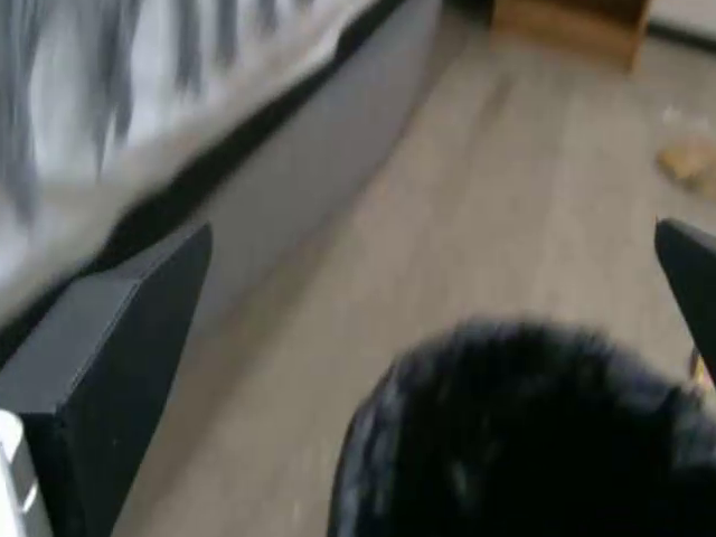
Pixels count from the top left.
How far does the bin at [539, 469] lie from the point of view of this shot, in meters? Reply in plain English. Answer: Along the camera's viewing axis, the bin at [539, 469] is 0.391 m out.
Quick one: depth of pixel [462, 58], in meters? Reply in plain English. Answer: Relative to the camera, pixel [462, 58] sits at a depth of 1.402 m.
Tell me how far into the scene pixel [486, 48] sits, measured from the camera. I need it in meters. Reply in plain English. Answer: The estimated depth of pixel [486, 48] from the camera is 1.464 m.
Measure how far the bin at [539, 469] and pixel [462, 58] are from each other. I need it in meters. Reply in plain English. Answer: Going straight from the bin at [539, 469] to pixel [462, 58] covers 1.145 m.
